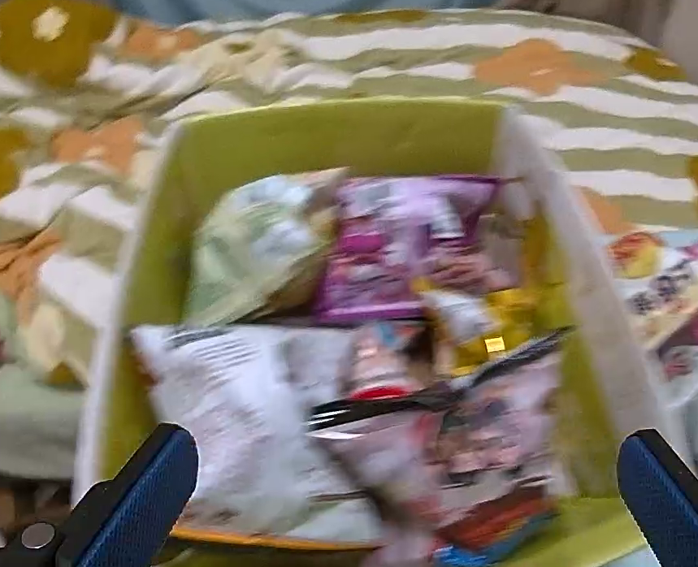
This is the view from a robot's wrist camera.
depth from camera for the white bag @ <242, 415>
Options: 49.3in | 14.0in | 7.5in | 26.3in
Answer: 7.5in
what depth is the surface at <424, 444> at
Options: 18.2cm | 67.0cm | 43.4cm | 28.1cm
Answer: 18.2cm
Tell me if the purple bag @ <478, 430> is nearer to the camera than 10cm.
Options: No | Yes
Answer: No
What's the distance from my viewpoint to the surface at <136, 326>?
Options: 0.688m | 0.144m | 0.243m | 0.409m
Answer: 0.243m
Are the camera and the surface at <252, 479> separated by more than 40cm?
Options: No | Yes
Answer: No
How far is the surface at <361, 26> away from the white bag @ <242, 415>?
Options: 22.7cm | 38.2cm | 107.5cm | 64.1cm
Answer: 107.5cm
